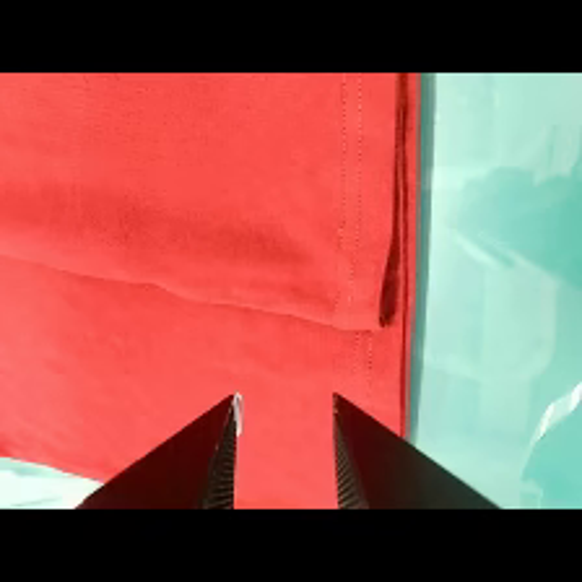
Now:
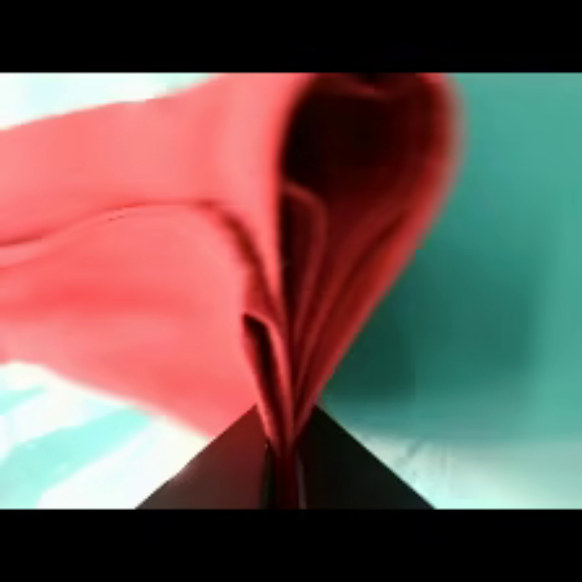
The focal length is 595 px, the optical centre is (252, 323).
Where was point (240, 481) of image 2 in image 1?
on the gripper
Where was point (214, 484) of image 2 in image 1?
on the gripper
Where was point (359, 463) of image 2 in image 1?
on the gripper
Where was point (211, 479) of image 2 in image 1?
on the gripper
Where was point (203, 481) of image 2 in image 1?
on the gripper
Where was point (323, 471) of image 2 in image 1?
on the gripper
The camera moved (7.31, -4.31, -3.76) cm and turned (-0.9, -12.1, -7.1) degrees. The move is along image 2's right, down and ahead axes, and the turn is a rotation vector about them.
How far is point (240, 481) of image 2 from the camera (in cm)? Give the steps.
Same point in image 1: it moves with the camera, so can't triangulate
Depth ≈ 11.5 cm
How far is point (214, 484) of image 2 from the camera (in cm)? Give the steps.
Same point in image 1: it moves with the camera, so can't triangulate
Depth ≈ 11.3 cm
